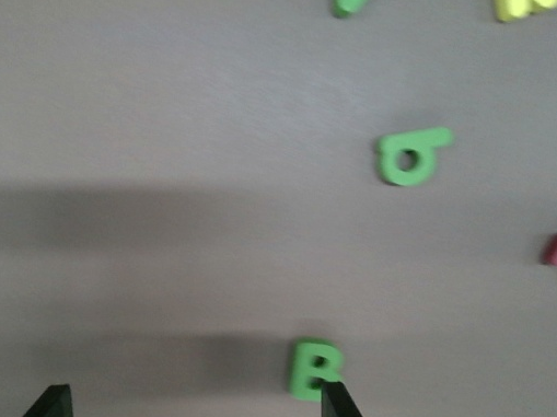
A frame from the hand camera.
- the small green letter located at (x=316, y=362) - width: 2.5 cm
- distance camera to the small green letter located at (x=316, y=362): 21.5 cm
